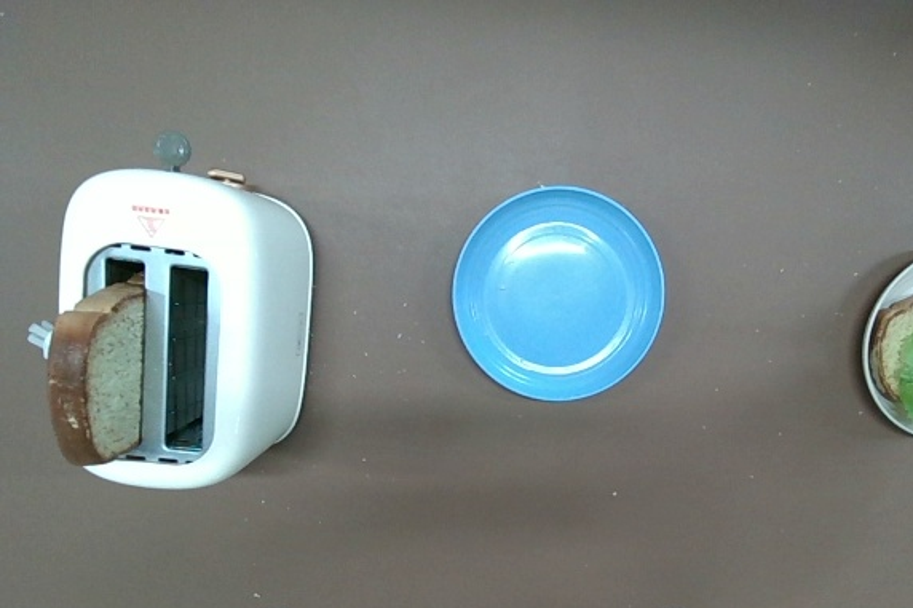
If you push the toaster toward the centre of the photo, on which side of it are you, right or left?

left

Which side of the toaster do I nudge, right or left, so it ends up closer to the middle of the image?

left

